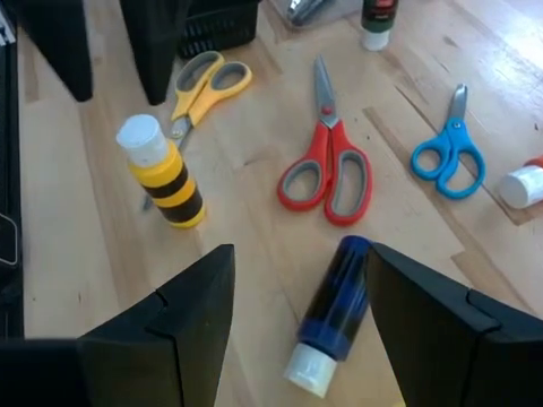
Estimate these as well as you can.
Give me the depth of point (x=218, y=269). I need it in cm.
8.5 centimeters
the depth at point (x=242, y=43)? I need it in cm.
40.4 centimeters
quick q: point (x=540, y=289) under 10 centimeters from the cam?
No
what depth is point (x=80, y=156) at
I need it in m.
0.348 meters
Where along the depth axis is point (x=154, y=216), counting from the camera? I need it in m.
0.305 meters
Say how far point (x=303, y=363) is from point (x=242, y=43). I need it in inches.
13.2 inches
